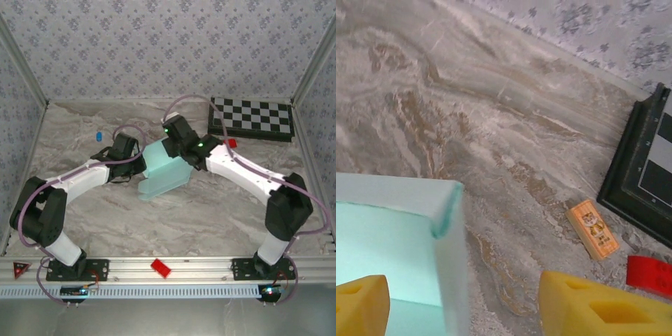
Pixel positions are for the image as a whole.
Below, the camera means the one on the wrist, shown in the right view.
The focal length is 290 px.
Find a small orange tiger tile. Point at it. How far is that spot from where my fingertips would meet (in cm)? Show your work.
Where the fingertips would meet: at (464, 287), depth: about 9.3 cm
Small orange tiger tile: at (590, 229), depth: about 30.7 cm
Forward = object depth - fingertip depth = 30.7 - 9.3 = 21.4 cm
Right of the fingertips: about 13.7 cm
Down from the fingertips: about 2.0 cm
Straight-line distance = sqrt(forward^2 + right^2 + down^2) = sqrt(21.4^2 + 13.7^2 + 2.0^2) = 25.5 cm
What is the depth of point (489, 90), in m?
0.37
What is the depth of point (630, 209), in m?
0.32
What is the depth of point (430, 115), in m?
0.34
